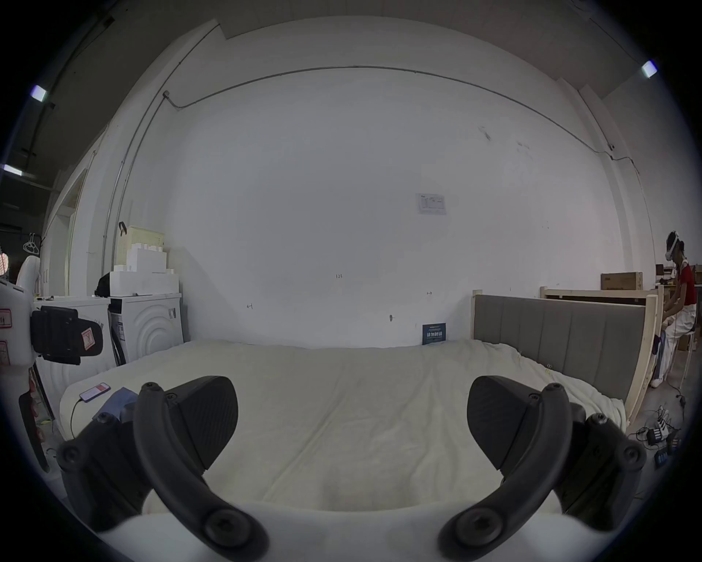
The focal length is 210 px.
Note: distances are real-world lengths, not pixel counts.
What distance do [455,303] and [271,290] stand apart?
1.290 metres

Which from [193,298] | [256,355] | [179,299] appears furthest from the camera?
[193,298]

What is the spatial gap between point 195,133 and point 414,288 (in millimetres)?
2615

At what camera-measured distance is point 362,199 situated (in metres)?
1.377

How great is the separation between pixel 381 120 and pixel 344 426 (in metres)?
1.993

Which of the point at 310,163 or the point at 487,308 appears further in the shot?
the point at 310,163

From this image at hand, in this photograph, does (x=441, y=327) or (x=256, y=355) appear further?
(x=441, y=327)

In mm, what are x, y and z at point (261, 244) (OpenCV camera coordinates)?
(-631, -259, 1373)

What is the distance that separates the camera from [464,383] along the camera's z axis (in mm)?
652

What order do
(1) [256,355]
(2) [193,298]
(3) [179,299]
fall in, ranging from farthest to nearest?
(2) [193,298]
(3) [179,299]
(1) [256,355]

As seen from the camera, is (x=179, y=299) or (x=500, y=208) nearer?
(x=179, y=299)

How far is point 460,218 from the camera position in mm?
1375

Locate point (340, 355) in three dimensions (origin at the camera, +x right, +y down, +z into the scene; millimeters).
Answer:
(-56, 416, 1123)

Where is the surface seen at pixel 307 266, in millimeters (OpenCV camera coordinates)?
(-289, -98, 1366)

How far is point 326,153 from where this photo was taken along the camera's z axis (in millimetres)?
1387

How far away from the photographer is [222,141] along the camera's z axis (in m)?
1.394

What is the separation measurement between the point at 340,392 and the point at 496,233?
1593mm

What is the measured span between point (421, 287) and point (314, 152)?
1287mm

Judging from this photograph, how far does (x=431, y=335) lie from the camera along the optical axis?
134.9 centimetres

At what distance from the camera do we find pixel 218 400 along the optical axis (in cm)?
6.7

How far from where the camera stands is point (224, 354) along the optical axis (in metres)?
0.998

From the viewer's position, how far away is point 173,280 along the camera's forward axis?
122.4 cm

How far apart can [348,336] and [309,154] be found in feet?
4.489
